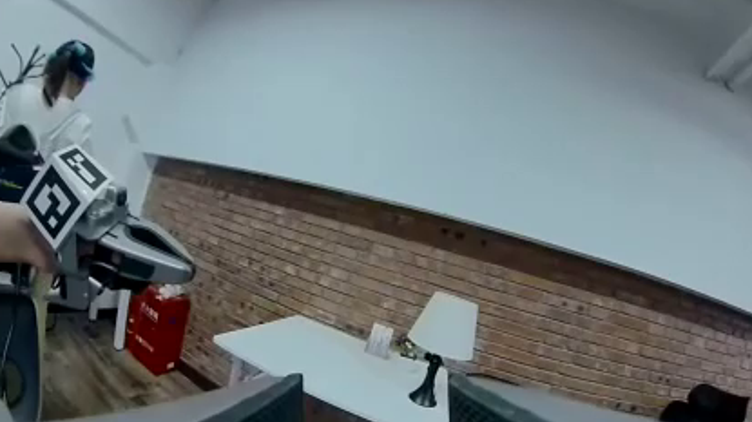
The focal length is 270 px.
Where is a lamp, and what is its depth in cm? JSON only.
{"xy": [443, 328], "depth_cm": 77.8}
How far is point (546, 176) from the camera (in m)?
1.077
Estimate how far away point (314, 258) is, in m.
1.425
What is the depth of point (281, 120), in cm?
144.0
